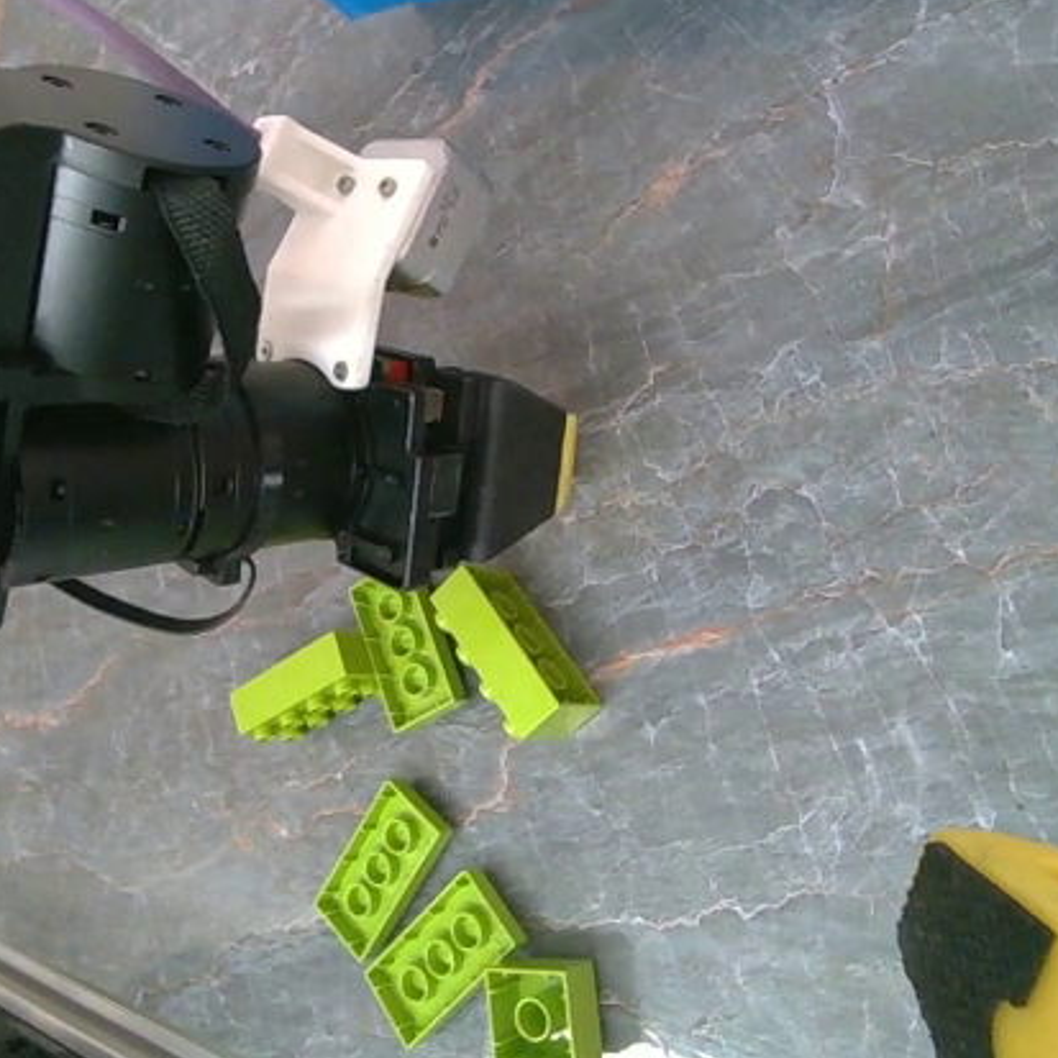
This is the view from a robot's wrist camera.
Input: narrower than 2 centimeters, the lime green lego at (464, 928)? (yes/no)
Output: no
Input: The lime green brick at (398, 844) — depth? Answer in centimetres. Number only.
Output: 38.6
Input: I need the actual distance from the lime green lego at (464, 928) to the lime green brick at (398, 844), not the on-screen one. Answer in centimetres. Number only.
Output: 4.1
